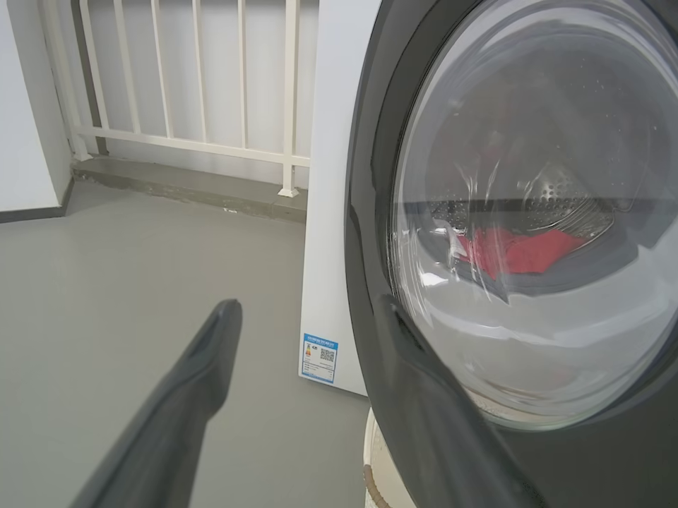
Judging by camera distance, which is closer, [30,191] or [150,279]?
[150,279]

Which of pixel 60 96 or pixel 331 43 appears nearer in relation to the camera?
pixel 331 43

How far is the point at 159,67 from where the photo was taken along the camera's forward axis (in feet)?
3.577

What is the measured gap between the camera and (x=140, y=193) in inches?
52.48

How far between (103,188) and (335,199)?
1.330 m

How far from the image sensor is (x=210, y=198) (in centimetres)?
124.4

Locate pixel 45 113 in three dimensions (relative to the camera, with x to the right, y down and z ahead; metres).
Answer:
(-0.984, -0.474, 1.071)

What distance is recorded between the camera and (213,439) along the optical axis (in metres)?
0.542

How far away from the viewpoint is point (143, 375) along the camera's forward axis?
2.066 feet

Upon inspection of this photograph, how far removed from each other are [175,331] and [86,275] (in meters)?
0.345

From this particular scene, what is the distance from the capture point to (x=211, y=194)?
1228 mm

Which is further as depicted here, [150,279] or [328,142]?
[150,279]

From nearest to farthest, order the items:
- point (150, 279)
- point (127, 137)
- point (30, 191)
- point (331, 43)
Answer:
point (331, 43)
point (150, 279)
point (30, 191)
point (127, 137)

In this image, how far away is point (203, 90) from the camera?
1.106m

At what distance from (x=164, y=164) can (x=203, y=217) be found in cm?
36.2

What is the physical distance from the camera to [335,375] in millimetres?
623

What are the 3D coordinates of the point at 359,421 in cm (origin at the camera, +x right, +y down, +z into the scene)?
(3.5, 28.6, 59.9)

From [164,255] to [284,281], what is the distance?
36.8 centimetres

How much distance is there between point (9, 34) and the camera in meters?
0.854

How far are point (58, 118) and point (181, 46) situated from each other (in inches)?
22.34

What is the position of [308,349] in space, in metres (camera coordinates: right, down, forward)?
(-0.052, 0.169, 0.613)

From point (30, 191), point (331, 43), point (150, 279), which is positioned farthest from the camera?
point (30, 191)

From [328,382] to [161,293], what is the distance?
478 millimetres
